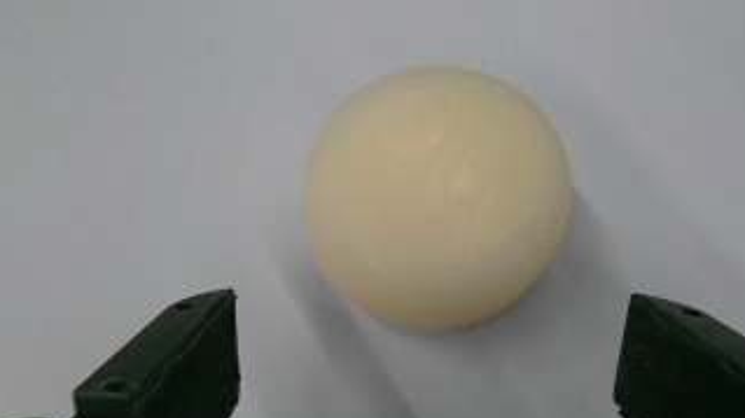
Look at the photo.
Prompt: Report the depth value at the smooth cream ball at (437, 194).
A: 5 inches
B: 9 inches
Response: A

Prompt: In this image, is the smooth cream ball at (437, 194) narrower than 1 inch?
A: No
B: Yes
Response: A

